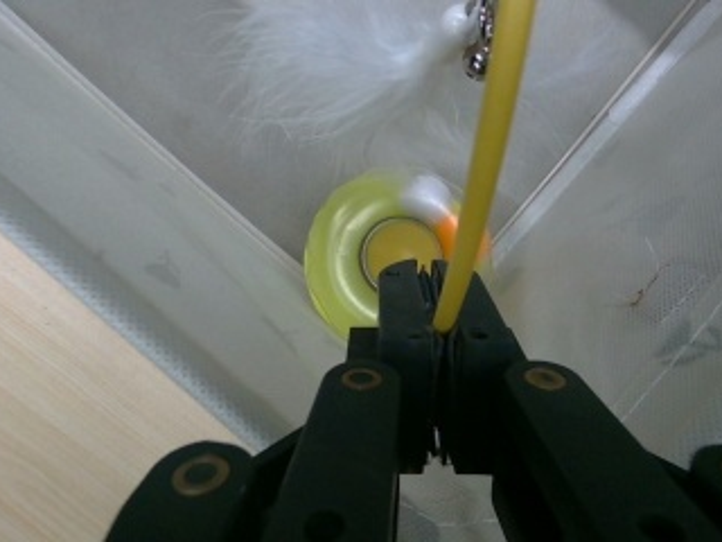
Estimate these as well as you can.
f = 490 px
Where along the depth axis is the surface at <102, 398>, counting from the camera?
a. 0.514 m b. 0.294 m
b.
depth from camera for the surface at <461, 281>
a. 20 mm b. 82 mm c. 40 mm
b.
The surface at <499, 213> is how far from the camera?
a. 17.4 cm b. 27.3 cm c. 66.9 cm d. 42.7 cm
b.
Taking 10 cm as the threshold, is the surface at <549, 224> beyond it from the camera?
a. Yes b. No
a.
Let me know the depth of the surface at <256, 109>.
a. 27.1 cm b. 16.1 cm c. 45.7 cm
a.
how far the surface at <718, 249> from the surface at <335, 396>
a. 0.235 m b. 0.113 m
b.
